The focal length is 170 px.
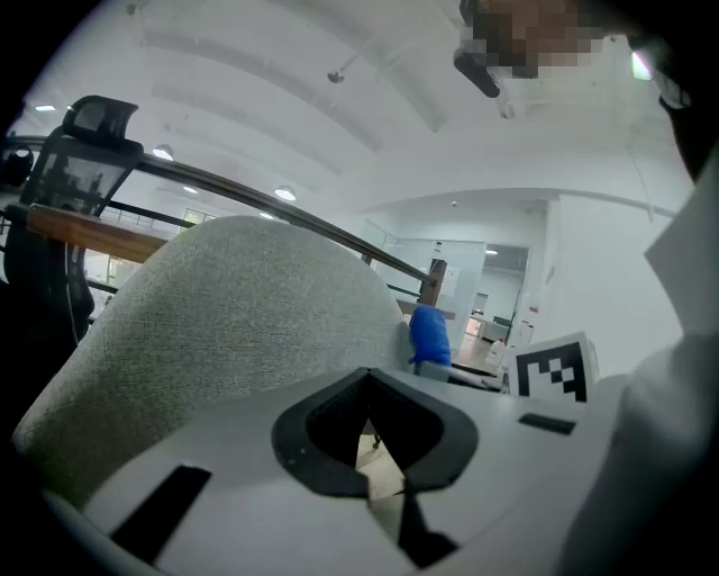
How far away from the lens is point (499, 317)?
4837mm

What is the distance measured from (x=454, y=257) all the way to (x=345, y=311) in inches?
155.65

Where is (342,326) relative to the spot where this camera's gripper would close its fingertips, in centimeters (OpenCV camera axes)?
(-3.2, -0.4, 9.4)

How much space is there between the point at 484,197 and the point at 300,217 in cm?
205.4

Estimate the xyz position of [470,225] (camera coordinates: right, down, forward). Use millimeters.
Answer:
(2396, -1340, 3257)

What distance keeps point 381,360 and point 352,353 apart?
4.9 centimetres

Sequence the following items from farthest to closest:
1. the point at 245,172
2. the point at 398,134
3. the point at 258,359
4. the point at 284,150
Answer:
the point at 245,172 > the point at 284,150 > the point at 398,134 > the point at 258,359

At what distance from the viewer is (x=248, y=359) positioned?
0.129 m

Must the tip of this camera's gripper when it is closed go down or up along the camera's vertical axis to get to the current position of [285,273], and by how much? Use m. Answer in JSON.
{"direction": "up", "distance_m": 0.066}

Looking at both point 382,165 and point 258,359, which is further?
point 382,165

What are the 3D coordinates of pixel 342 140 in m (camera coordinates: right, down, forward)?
(-0.413, -3.116, 2.945)

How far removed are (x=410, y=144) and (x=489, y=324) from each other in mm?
5813

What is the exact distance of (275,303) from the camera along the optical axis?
5.96 inches

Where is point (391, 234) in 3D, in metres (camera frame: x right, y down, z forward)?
(0.874, -1.506, 4.779)

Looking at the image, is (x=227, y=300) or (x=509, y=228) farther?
(x=509, y=228)

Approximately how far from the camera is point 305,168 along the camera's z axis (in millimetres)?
3945

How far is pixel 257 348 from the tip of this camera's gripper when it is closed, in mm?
107

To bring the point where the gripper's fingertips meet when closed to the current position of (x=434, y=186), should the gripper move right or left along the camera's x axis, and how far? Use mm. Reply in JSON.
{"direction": "right", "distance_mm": 967}

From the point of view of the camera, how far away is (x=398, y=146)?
8.790 feet

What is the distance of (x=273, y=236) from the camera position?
152 millimetres

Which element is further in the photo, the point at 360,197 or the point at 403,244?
the point at 403,244

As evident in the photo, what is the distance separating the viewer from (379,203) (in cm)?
275.2

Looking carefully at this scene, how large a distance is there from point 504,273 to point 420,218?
373.2cm

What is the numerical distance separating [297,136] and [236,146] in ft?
6.265

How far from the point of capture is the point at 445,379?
0.164m

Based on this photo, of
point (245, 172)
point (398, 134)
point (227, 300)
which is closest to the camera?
point (227, 300)

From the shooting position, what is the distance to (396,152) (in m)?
2.700
